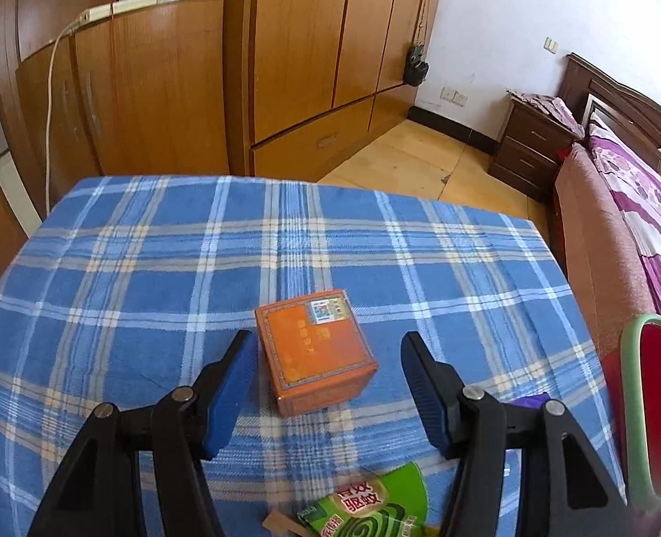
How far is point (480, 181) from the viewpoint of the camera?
4.809 ft

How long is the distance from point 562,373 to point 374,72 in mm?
1274

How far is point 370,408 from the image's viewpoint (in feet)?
0.493

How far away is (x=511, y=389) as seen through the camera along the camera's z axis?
6.36 inches

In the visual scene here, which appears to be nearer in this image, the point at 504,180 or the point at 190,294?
the point at 190,294

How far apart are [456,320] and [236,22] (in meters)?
0.697

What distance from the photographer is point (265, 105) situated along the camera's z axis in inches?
25.95

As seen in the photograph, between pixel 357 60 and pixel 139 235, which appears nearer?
pixel 139 235

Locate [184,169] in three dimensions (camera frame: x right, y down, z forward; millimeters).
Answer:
(-364, -245, 636)

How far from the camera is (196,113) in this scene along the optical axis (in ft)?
1.863

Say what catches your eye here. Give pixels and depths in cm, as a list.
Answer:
- orange box (316,356): 11.6 cm

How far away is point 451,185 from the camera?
4.520 feet

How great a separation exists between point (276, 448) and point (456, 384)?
0.101 m

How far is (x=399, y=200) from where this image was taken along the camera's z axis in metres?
0.277

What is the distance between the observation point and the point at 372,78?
1064mm

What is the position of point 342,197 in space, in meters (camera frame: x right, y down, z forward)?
(0.012, -0.067, 0.269)

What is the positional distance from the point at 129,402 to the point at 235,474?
75 millimetres

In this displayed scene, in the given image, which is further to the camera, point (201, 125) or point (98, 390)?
point (201, 125)
